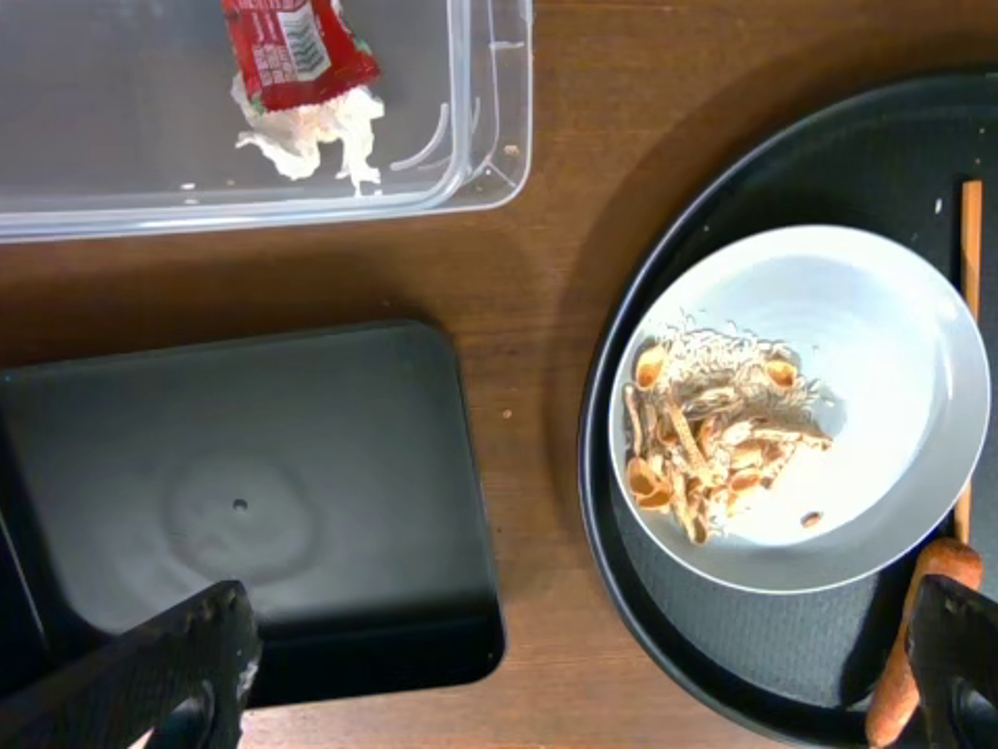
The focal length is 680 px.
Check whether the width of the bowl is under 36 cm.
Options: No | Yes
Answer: Yes
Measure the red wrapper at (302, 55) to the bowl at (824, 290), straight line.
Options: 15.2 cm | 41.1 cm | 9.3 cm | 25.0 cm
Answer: 25.0 cm
